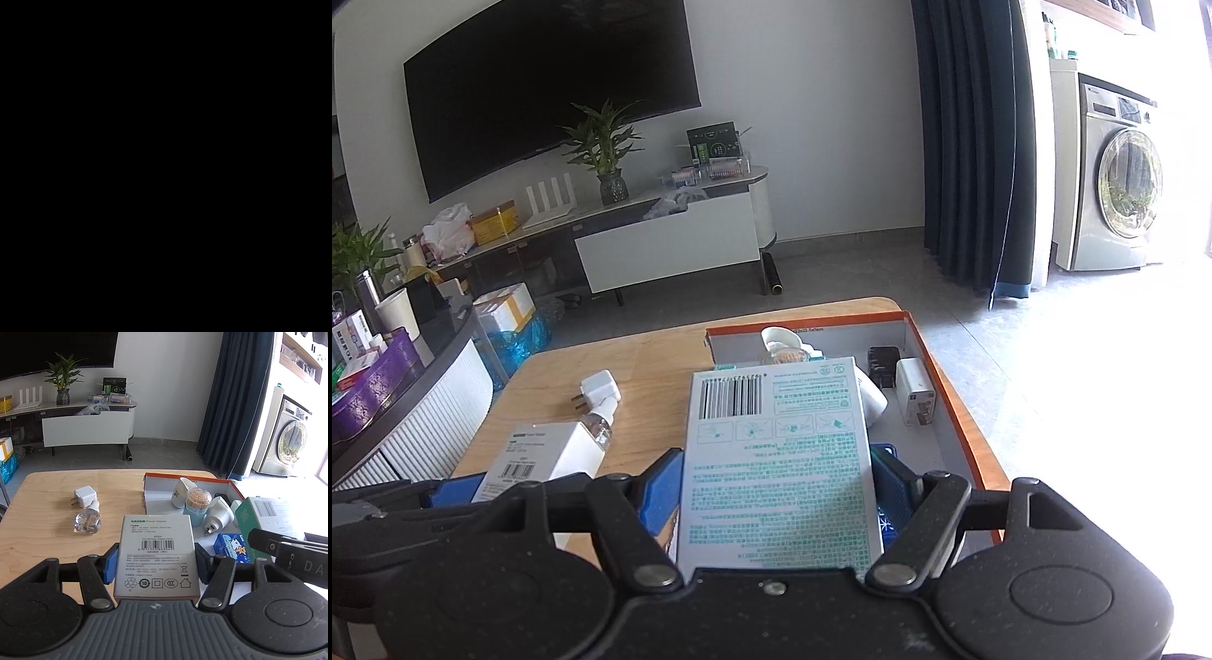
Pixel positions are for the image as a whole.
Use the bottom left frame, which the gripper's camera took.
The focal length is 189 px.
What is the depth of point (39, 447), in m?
1.39
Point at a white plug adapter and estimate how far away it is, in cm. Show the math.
Pixel: (217, 516)
Endpoints: (204, 524), (228, 505)
Size in pixels = √((228 - 204)² + (524 - 505)²) = 31 px
Real size ≈ 6.0 cm
Depth = focal length · real size / size in pixels = 189 · 6.0 / 31 = 36.6 cm
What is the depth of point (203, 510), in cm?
34.0
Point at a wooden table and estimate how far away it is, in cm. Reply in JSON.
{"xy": [39, 534], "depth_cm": 29.3}
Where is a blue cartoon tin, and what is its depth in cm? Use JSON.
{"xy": [233, 548], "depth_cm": 29.1}
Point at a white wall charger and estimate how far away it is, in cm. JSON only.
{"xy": [85, 496], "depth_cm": 35.7}
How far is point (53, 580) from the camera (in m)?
0.07
